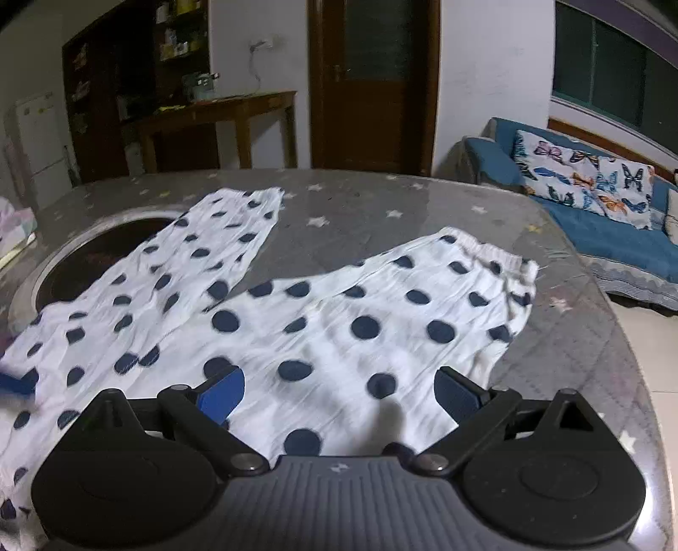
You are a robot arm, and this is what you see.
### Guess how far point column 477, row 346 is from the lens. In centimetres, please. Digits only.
19.5

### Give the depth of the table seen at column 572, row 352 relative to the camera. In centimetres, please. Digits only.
19.8

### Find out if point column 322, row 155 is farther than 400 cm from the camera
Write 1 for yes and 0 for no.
0

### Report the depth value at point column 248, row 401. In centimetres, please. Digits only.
16.7

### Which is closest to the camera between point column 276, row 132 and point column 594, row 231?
point column 594, row 231

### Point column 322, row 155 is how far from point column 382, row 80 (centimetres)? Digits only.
72.1

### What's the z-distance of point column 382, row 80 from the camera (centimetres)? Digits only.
185.5

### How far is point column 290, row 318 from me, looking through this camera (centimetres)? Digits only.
22.0

